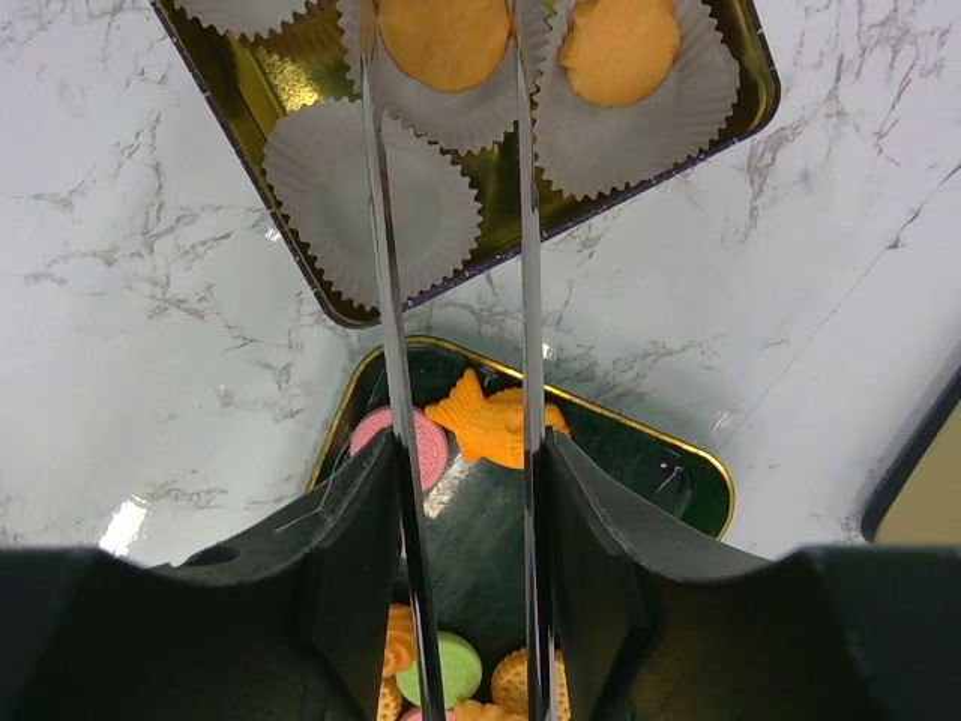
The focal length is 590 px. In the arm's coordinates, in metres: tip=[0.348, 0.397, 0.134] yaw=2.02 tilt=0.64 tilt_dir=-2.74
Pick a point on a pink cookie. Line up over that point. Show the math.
Pink cookie: pixel (431, 439)
Spot straight below the gripper: (464, 357)
Gap right in the image ≈ -0.016 m
Gap up in the image ≈ -0.039 m
Image right, in the arm's axes = (cos(yaw), sin(yaw)) = (cos(2.02), sin(2.02)) = (-0.434, 0.901)
Image up, in the arm's axes = (-sin(yaw), cos(yaw)) = (-0.901, -0.434)
Move = gap right × image right + gap up × image up = -0.016 × (-0.434, 0.901) + (-0.039) × (-0.901, -0.434) = (0.042, 0.003) m
Target = tip + move = (0.348, 0.397) + (0.042, 0.003) = (0.390, 0.400) m
Distance to move = √(0.042² + 0.003²) = 0.042 m
Lined up to begin with (within 0.02 m)? 0.042 ≥ 0.02, so no
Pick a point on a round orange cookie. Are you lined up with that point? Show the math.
Round orange cookie: pixel (508, 684)
Spot straight below the gripper: (464, 357)
Gap right in the image ≈ 0.019 m
Gap up in the image ≈ -0.171 m
Image right, in the arm's axes = (cos(yaw), sin(yaw)) = (cos(2.02), sin(2.02)) = (-0.434, 0.901)
Image up, in the arm's axes = (-sin(yaw), cos(yaw)) = (-0.901, -0.434)
Move = gap right × image right + gap up × image up = 0.019 × (-0.434, 0.901) + (-0.171) × (-0.901, -0.434) = (0.146, 0.091) m
Target = tip + move = (0.348, 0.397) + (0.146, 0.091) = (0.494, 0.488) m
Distance to move = √(0.146² + 0.091²) = 0.172 m
Lined up (within 0.02 m)? 0.172 ≥ 0.02, so no
